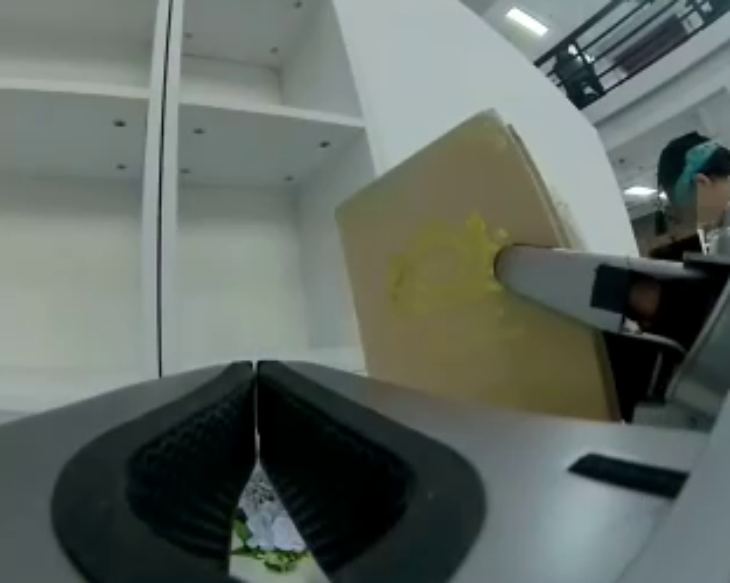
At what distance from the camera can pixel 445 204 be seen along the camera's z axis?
0.236 m

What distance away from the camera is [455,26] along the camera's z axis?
123.8 cm

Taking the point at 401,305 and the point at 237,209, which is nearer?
the point at 401,305

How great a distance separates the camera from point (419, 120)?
36.61 inches

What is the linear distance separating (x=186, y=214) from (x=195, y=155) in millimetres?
123

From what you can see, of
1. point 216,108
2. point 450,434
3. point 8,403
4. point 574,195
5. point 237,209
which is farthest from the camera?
point 574,195

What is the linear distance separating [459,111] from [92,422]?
122.3 centimetres

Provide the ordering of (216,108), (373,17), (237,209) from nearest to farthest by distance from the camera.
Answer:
1. (216,108)
2. (237,209)
3. (373,17)

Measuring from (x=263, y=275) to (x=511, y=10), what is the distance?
21.467 feet

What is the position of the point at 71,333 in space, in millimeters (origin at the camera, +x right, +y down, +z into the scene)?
(-410, 87, 405)

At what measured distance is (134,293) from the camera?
466mm

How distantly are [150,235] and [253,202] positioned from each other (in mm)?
328

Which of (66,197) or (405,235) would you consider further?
(66,197)

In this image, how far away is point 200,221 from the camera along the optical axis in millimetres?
532

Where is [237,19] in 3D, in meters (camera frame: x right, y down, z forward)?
(-0.207, -0.496, 0.493)

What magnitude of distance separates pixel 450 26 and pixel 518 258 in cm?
146.1

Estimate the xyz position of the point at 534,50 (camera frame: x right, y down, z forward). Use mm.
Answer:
(3242, -3866, 5330)

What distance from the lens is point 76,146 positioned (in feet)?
1.088

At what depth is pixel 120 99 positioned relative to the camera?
27.5 cm

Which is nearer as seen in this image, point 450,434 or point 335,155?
point 450,434

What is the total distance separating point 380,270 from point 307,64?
51.3 cm

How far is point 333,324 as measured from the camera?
0.567m

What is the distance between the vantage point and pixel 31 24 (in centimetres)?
32.2
